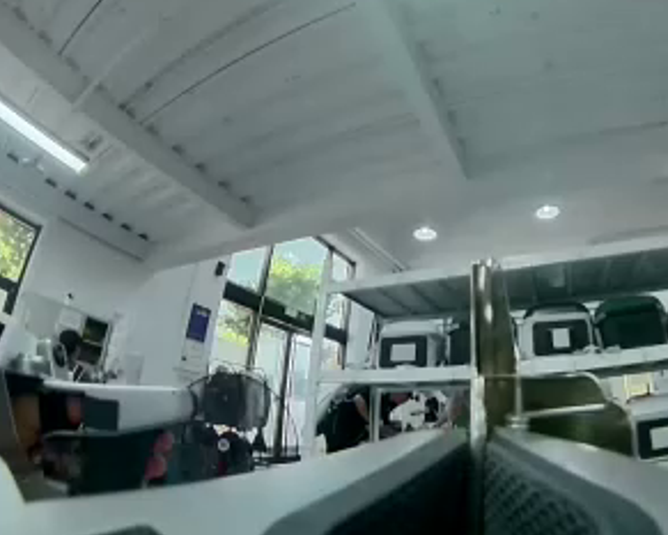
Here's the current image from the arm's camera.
[INFO] range to the point at x=575, y=58: 1.3m.
[INFO] the point at x=455, y=331 or the point at x=370, y=90 in front: The point at x=455, y=331.
[INFO] line length the point at x=575, y=58 to the point at x=435, y=79: 0.8m.
[INFO] the point at x=212, y=233 observed depth: 3.6m.
[INFO] the point at x=281, y=239-the point at x=435, y=79 closer to camera: The point at x=435, y=79.
